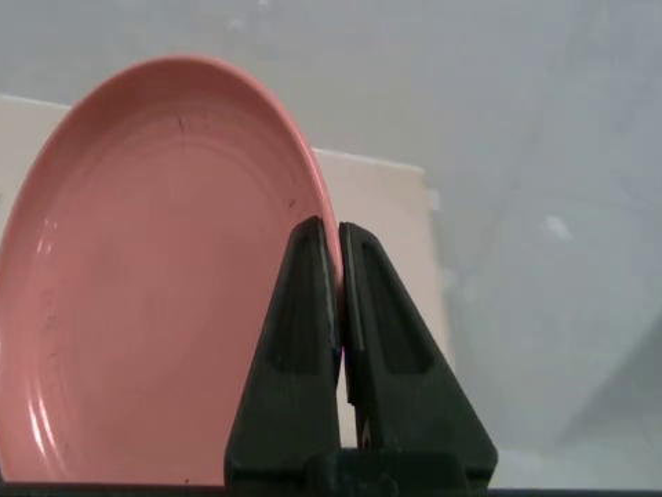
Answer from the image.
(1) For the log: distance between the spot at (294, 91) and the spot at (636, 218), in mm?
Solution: 625 mm or so.
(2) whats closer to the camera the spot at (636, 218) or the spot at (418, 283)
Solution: It's the spot at (418, 283).
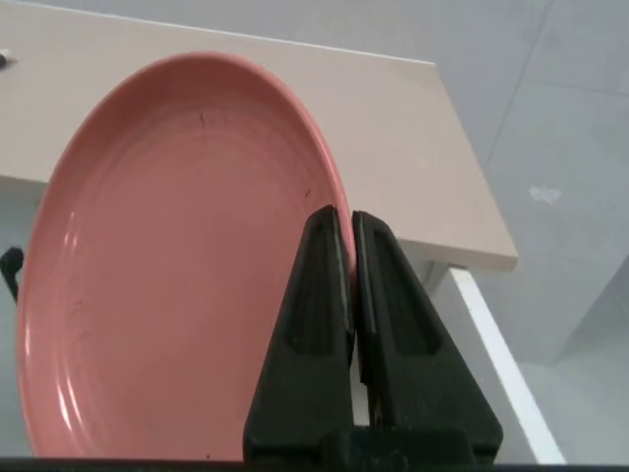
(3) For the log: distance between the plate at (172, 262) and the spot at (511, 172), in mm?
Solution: 866 mm or so.
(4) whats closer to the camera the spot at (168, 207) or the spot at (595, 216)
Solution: It's the spot at (168, 207).
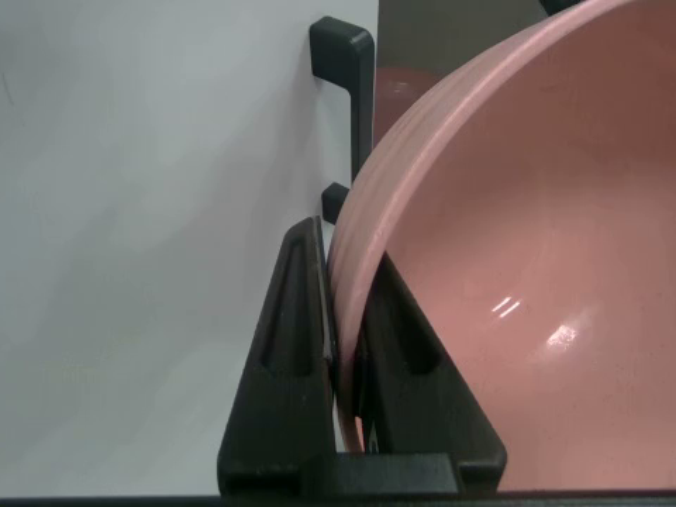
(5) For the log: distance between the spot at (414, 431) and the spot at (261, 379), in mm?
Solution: 25 mm or so.
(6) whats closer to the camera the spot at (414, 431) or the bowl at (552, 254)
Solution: It's the spot at (414, 431).
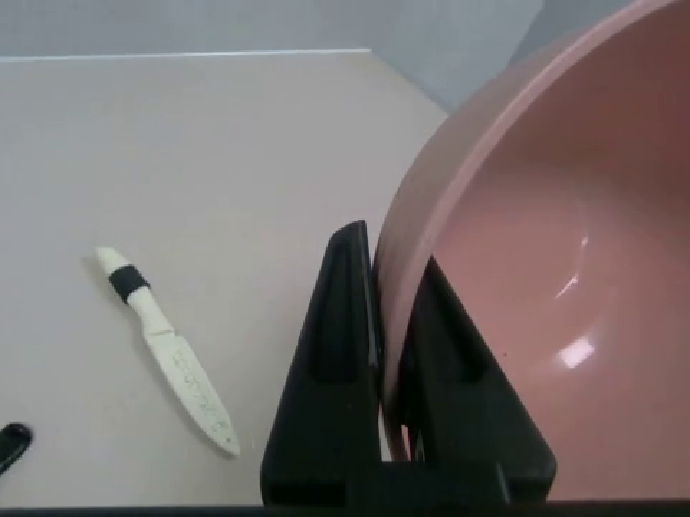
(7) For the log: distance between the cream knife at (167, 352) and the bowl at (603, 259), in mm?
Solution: 275 mm or so.
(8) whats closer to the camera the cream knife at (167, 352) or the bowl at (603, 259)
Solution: It's the bowl.
